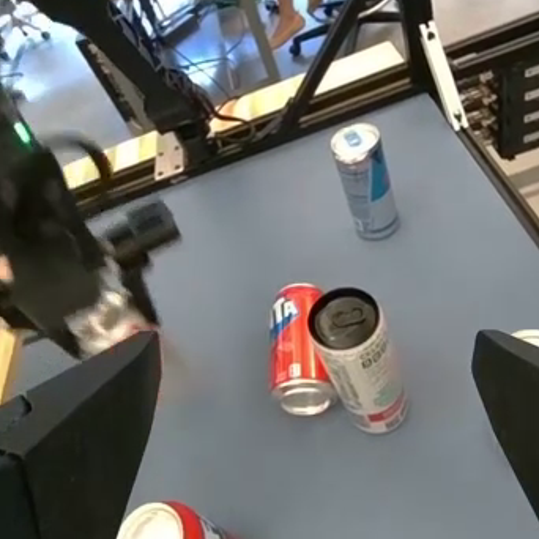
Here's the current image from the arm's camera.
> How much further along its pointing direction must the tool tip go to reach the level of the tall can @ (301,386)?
approx. 29.1 centimetres
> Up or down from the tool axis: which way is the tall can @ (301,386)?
down
